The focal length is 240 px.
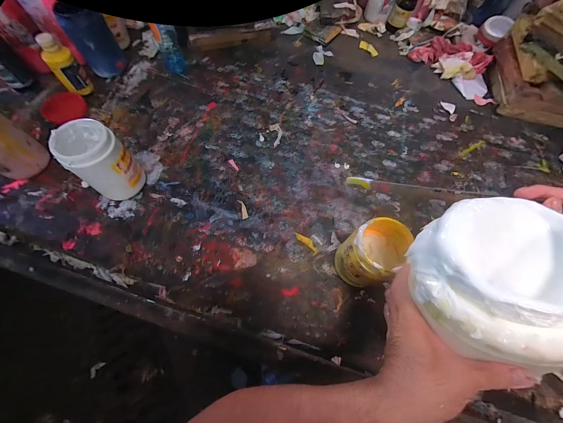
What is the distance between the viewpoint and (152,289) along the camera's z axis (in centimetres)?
55.4

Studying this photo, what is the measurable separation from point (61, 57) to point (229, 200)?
1.802 feet

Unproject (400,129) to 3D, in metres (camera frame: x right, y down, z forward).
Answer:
(0.327, -0.224, 0.656)

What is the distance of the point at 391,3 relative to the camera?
809 millimetres

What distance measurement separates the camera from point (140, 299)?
0.45 m

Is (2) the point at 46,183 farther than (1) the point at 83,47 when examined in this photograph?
No

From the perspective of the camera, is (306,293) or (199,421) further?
(306,293)

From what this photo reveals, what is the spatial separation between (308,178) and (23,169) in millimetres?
620

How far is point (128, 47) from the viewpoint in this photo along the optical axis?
28.97 inches

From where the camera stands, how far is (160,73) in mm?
707

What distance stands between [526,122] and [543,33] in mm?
222

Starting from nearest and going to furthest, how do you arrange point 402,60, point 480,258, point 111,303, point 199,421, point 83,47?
1. point 480,258
2. point 199,421
3. point 111,303
4. point 83,47
5. point 402,60

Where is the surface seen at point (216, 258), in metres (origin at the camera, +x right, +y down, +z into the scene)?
(-0.134, 0.096, 0.488)

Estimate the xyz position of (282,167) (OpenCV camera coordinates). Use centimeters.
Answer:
(0.1, -10.8, 58.4)

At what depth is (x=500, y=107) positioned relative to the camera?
0.70 meters

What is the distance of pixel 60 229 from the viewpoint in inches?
20.46

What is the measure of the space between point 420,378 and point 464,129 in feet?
2.32

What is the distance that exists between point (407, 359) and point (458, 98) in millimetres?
795

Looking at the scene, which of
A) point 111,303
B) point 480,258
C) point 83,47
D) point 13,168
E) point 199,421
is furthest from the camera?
point 83,47

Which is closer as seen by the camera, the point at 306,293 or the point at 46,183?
the point at 306,293

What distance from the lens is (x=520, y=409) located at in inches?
16.57

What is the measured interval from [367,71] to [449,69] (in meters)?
0.26

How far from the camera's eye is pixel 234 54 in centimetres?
76.7
